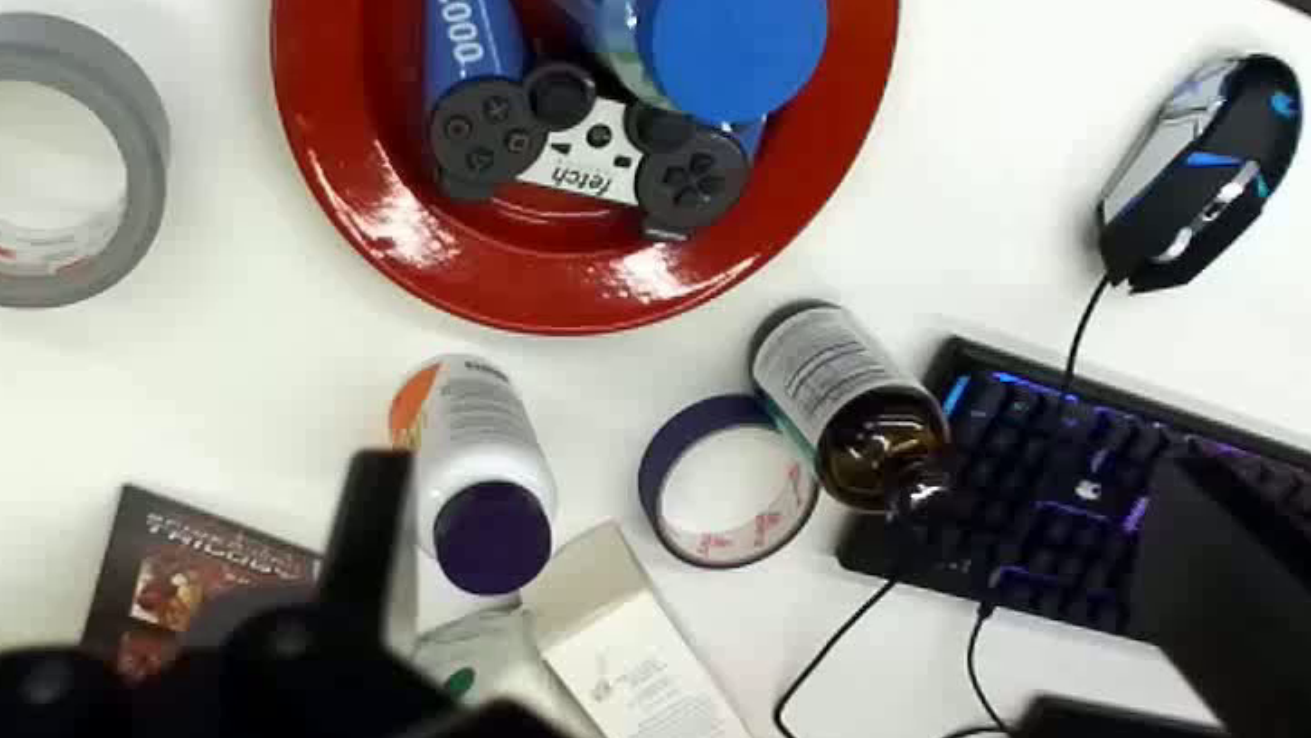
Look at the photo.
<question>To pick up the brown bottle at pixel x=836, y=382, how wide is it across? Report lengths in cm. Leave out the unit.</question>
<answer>5.2</answer>
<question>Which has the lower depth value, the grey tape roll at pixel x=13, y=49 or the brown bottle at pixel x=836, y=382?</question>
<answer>grey tape roll</answer>
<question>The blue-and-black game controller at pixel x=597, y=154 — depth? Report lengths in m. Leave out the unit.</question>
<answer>0.524</answer>
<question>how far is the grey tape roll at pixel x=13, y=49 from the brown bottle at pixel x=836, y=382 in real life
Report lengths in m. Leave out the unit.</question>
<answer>0.351</answer>
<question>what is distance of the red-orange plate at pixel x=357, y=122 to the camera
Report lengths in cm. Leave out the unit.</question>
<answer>52.6</answer>
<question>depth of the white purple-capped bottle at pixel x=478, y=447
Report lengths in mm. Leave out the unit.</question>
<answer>533</answer>
